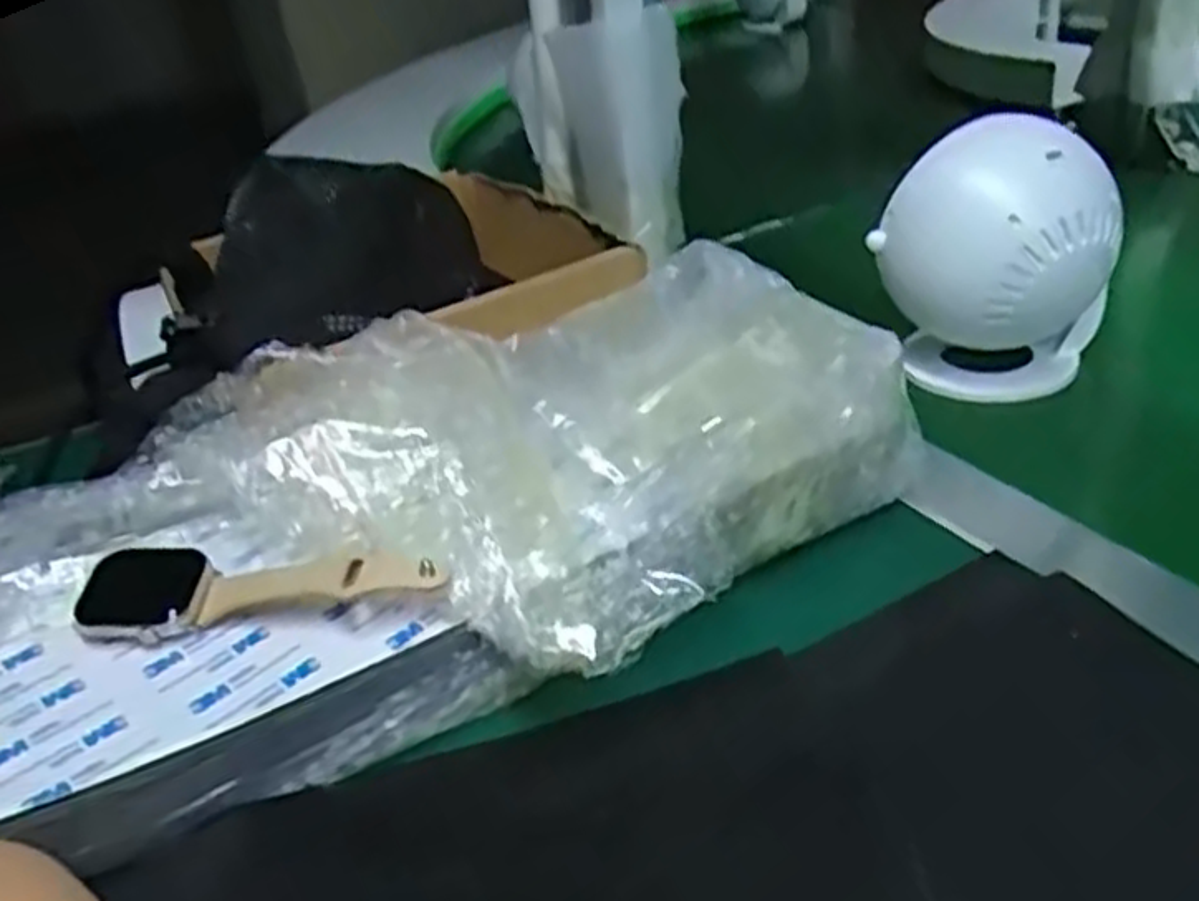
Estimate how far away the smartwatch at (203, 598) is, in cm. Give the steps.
Opposite edges: (83, 586), (442, 586)
Physical size ≈ 12.1 cm
Apparent size = 442 − 83 = 359 px
Focal length ≈ 1030 px
Depth = focal length × physical size ÷ apparent size = 1030 × 12.1 ÷ 359 = 34.7 cm
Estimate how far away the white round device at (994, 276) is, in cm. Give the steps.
Opposite edges: (994, 111), (994, 404)
Physical size ≈ 14.0 cm
Apparent size = 404 − 111 = 293 px
Depth = focal length × physical size ÷ apparent size = 1030 × 14.0 ÷ 293 = 49.2 cm
